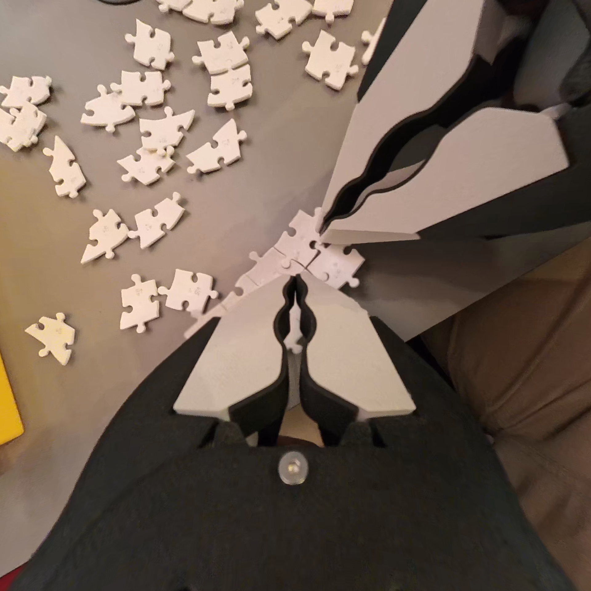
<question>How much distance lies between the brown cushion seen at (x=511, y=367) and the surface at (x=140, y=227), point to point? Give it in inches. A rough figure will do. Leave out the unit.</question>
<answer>12</answer>
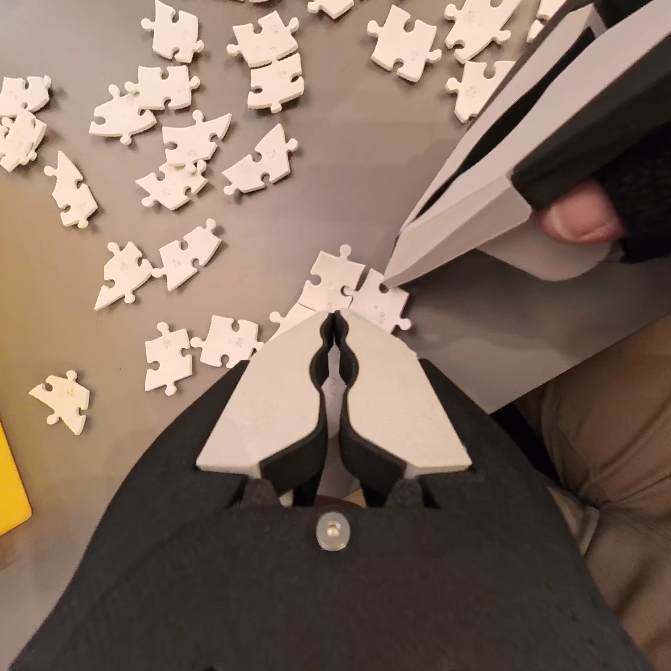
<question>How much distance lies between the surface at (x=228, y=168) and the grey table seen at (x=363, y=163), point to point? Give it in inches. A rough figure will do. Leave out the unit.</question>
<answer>3</answer>
